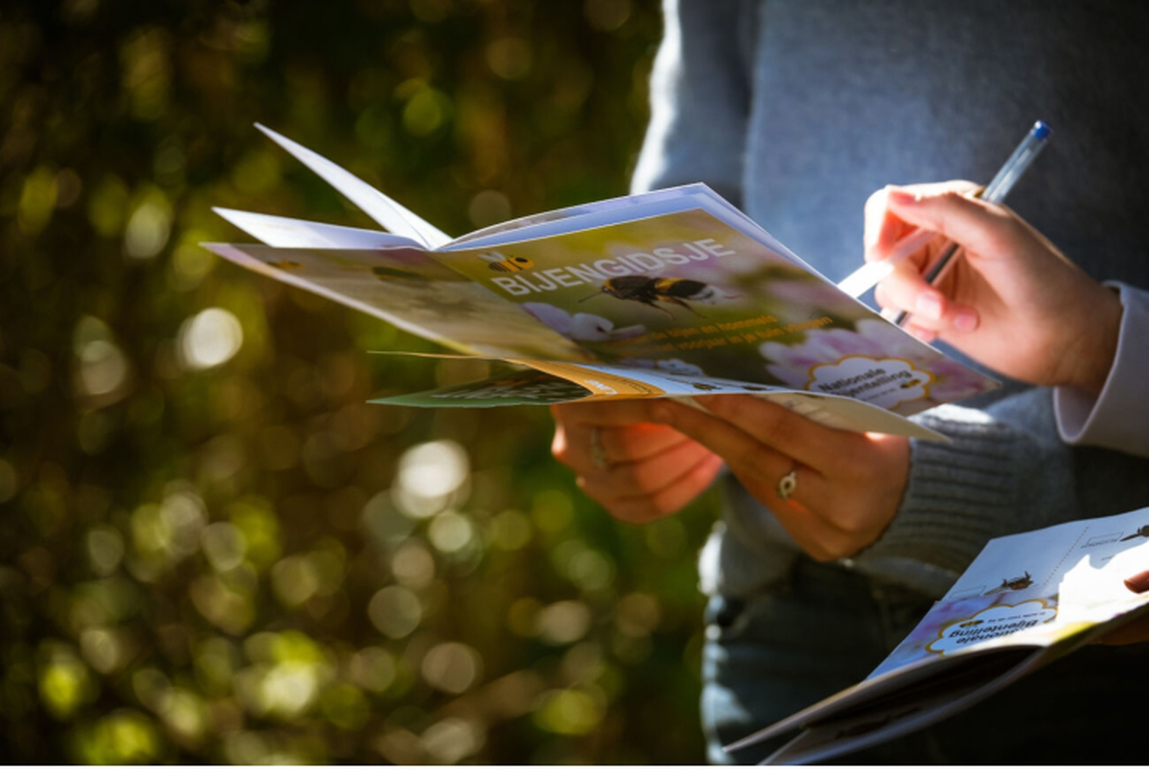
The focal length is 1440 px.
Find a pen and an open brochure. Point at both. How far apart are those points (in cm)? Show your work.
Pen: at (992, 195), depth: about 58.7 cm
Open brochure: at (614, 303), depth: about 57.0 cm
Gap in the image plane: about 16.1 cm
Depth gap = 58.7 - 57.0 = 1.7 cm
Straight-line distance = sqrt(gap in the image plane^2 + depth gap^2) = sqrt(16.1^2 + 1.7^2) = 16.2 cm
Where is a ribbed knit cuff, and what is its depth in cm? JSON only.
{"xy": [948, 501], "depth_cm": 62.5}
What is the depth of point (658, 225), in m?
0.50
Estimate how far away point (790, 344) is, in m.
0.56
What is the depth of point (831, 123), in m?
0.73
